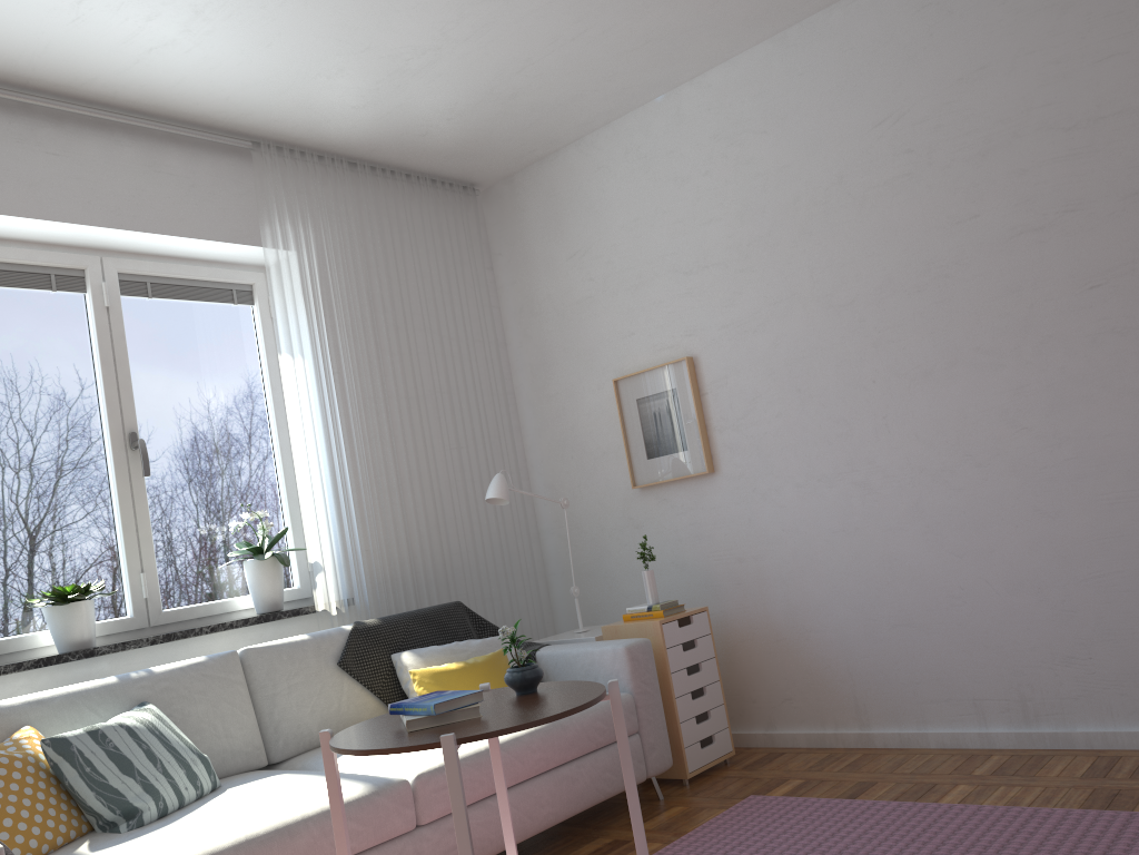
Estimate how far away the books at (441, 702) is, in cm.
216.5
